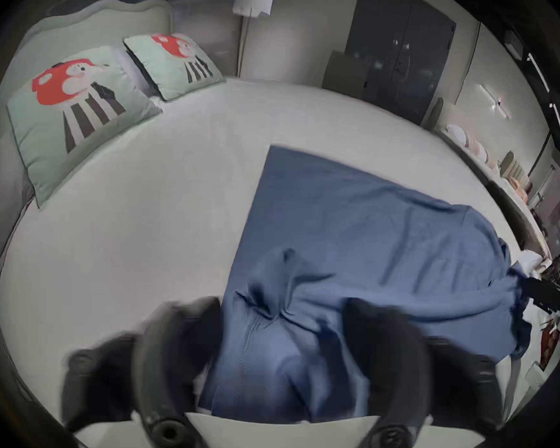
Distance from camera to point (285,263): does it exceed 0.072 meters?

Yes

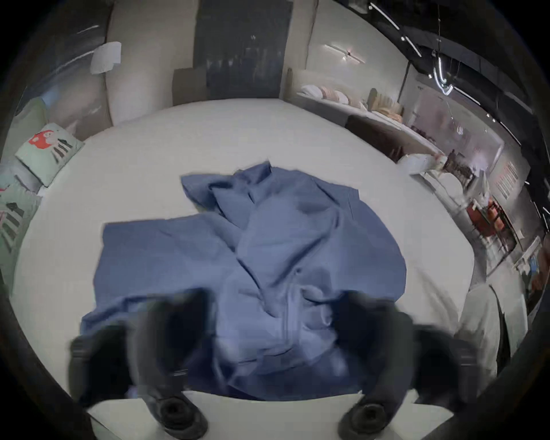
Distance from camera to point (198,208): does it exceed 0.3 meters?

No

